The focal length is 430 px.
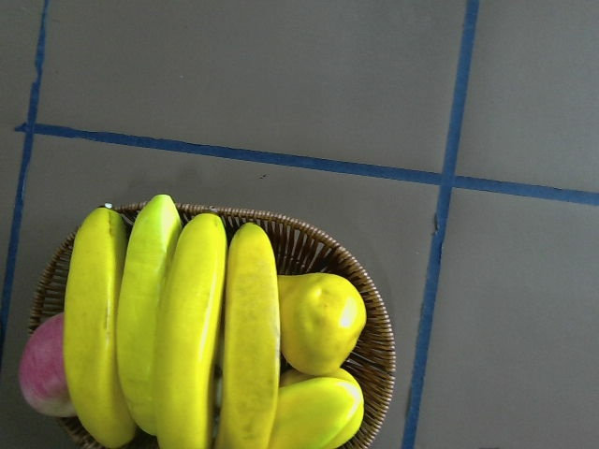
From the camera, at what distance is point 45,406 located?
328 mm

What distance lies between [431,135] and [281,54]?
152mm

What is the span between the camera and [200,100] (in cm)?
40.2

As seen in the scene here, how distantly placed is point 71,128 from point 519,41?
1.364 ft

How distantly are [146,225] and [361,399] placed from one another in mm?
205

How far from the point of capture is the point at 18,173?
0.432 m

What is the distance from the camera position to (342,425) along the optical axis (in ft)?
1.008

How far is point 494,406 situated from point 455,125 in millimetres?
237

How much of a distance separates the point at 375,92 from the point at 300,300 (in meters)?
0.195

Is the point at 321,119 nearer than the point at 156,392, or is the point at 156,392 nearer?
the point at 156,392

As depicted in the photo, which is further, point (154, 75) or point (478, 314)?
point (154, 75)

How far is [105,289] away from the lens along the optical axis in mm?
309

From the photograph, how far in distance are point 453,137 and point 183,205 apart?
9.16 inches

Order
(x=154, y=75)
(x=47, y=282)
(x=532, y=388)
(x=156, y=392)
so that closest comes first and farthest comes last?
(x=156, y=392) → (x=532, y=388) → (x=47, y=282) → (x=154, y=75)

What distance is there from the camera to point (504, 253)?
1.178ft

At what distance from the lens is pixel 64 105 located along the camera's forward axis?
0.425m

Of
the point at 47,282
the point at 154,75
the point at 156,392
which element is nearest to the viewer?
the point at 156,392

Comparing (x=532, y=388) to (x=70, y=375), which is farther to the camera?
(x=532, y=388)

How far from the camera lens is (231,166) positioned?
39.7cm

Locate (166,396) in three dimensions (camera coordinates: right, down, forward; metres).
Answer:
(-0.088, 0.114, 0.284)

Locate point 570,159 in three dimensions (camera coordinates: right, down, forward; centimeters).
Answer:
(22.0, -5.2, 35.2)

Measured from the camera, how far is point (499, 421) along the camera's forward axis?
1.173ft

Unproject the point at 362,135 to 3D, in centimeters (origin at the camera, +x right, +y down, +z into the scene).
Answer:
(5.4, -7.7, 37.9)
